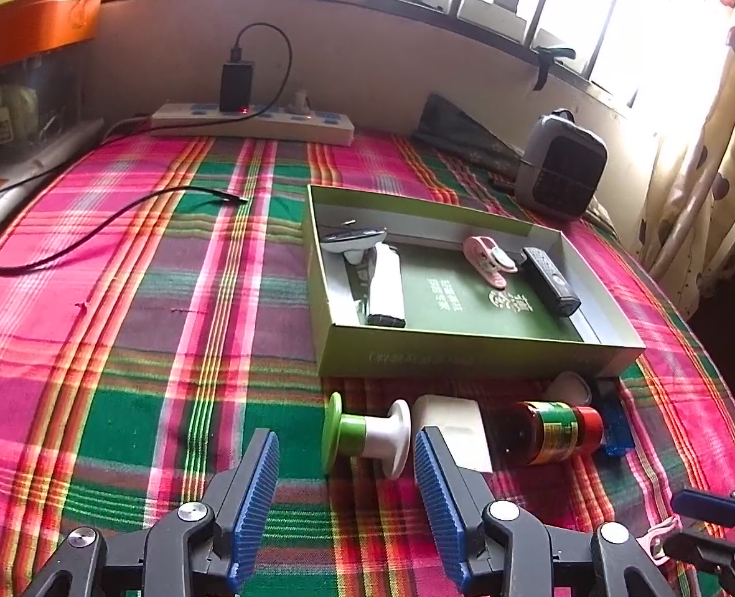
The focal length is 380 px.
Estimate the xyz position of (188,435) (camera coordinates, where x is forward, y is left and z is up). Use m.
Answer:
(0.145, 0.077, -0.058)

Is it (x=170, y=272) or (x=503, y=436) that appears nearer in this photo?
(x=503, y=436)

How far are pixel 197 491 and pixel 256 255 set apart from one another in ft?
0.527

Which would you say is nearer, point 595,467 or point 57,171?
point 595,467

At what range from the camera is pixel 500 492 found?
16.1cm

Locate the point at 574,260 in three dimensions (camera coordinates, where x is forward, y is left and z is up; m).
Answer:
(0.317, -0.190, 0.039)

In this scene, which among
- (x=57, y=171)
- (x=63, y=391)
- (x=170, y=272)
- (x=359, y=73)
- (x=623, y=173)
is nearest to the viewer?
(x=63, y=391)

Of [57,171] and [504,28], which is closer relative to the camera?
[57,171]

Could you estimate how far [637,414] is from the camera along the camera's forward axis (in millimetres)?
228

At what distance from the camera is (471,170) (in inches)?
20.93

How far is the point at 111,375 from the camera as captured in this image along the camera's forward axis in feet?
0.508

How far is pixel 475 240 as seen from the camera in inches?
11.75

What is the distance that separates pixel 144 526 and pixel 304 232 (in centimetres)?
20.7

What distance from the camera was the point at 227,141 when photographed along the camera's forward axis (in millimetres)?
410

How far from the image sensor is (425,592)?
0.118 metres

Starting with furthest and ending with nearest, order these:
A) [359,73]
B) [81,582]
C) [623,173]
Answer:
[623,173], [359,73], [81,582]

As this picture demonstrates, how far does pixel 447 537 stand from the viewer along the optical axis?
2.86 inches

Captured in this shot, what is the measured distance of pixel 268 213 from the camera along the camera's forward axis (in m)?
0.289

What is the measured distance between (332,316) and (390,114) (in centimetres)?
49.1

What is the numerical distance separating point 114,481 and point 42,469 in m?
0.038

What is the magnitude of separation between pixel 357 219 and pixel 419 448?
0.212 meters

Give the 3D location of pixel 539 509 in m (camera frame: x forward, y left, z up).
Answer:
(0.157, -0.088, -0.102)

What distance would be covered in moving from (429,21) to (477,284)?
44.4 centimetres
